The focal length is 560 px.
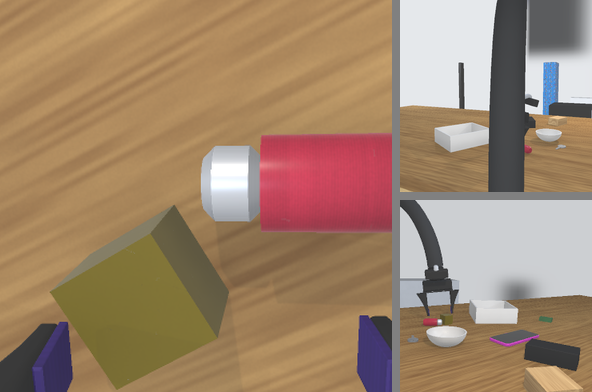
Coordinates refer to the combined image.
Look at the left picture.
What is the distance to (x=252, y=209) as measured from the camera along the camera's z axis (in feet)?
0.43

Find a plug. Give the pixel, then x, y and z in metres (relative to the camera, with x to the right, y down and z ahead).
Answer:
(327, 183), at (0.029, -0.003, 0.123)

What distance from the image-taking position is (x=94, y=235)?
0.16 metres

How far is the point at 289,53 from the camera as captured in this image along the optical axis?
0.14m

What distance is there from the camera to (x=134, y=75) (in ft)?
0.48

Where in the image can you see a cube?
(145, 298)

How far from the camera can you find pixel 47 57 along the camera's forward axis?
5.91 inches

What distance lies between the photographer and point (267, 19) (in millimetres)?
140
